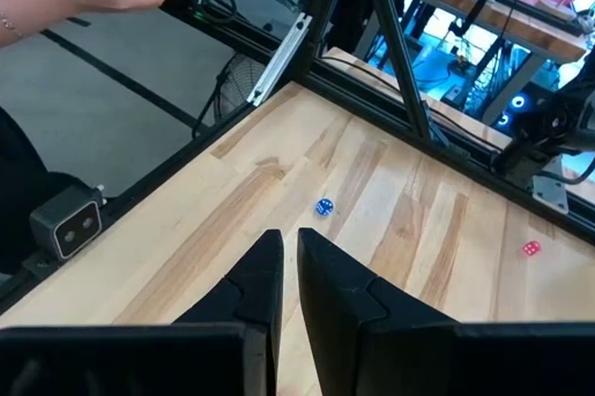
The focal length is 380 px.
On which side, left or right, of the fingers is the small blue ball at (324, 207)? Right
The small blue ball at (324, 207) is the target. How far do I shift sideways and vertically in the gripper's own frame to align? Right by 6.0 cm, down by 12.0 cm
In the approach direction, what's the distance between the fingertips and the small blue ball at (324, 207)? About 30.2 cm
